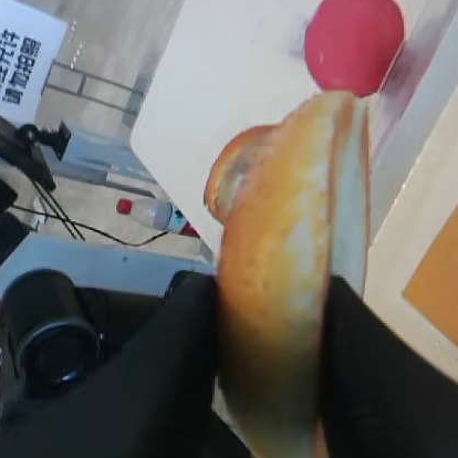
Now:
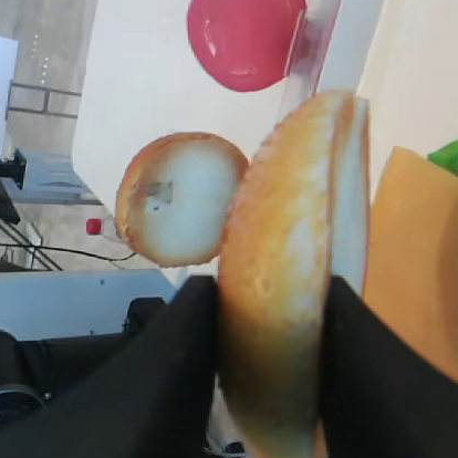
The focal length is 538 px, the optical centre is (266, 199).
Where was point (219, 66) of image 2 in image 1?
[324, 74]
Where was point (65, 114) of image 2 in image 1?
[97, 99]
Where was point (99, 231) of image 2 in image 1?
[128, 211]
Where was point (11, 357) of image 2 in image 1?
[73, 300]
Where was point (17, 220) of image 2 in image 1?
[53, 188]
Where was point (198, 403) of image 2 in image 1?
on the gripper
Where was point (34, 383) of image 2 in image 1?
[92, 322]
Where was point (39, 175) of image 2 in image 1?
[78, 150]
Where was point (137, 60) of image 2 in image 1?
[218, 58]
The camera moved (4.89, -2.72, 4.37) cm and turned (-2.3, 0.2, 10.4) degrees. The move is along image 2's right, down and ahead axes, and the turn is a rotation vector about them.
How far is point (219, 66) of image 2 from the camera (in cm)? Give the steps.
Same point in image 1: (324, 74)
Lens distortion: small
Corrected for the turn = (324, 74) rotated by (2.3, -0.2, -10.4) degrees = (297, 43)
Parallax in x = 297 - 219 = 78 px
Pixels from centre = 297 - 266 = 31 px
Depth = (focal length * move right - pixels from centre * move ahead) / parallax = (538 * 4.89 - 31 * 4.37) / 78 = (2630.82 - 135.47) / 78 = 2495.35 / 78 = 32.0 cm
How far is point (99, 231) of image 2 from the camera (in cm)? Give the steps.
Same point in image 1: (128, 211)
Lens distortion: small
Corrected for the turn = (128, 211) rotated by (2.3, -0.2, -10.4) degrees = (129, 214)
Parallax in x = 129 - 99 = 30 px
Pixels from centre = 129 - 266 = -137 px
Depth = (focal length * move right - pixels from centre * move ahead) / parallax = (538 * 4.89 - (-137) * 4.37) / 30 = (2630.82 - (-598.69)) / 30 = 3229.51 / 30 = 107.7 cm
